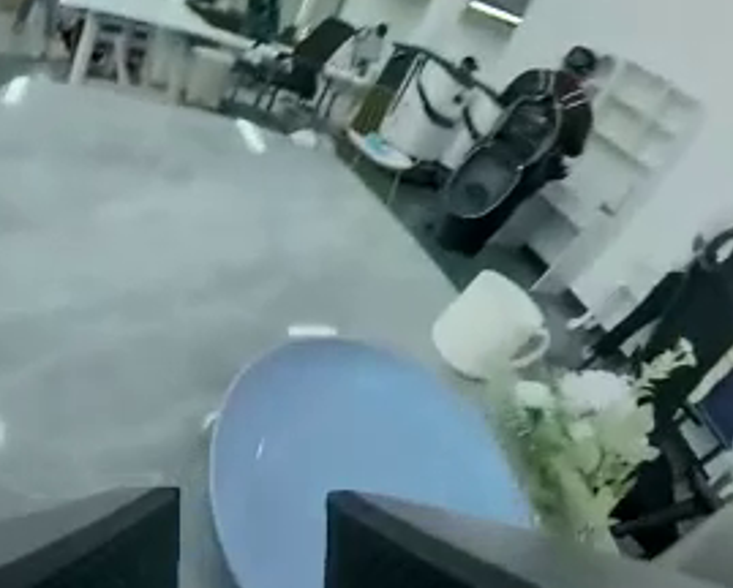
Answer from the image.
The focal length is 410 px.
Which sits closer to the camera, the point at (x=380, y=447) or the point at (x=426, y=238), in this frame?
the point at (x=380, y=447)

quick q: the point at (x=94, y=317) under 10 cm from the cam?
no

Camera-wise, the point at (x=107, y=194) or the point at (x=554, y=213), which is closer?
the point at (x=107, y=194)

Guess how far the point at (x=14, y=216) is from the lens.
28 cm

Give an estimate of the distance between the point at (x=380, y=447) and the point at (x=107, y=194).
37 cm

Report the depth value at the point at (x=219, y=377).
28 cm

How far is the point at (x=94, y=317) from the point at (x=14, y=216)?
15 cm

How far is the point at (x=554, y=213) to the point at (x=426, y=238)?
158 cm

